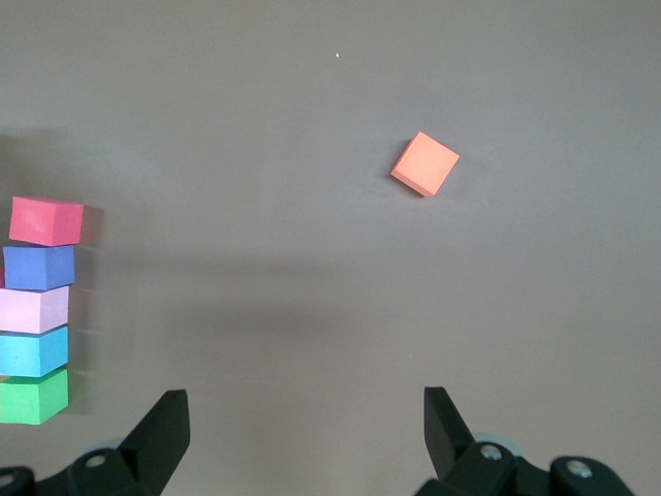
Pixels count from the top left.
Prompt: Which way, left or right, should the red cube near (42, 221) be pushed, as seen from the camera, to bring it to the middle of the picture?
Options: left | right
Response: right

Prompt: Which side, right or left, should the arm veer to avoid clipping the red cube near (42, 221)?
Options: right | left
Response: right

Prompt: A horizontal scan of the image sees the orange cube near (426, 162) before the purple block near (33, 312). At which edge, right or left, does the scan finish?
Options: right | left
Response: left

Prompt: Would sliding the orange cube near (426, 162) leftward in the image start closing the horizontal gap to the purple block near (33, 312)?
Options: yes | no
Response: yes

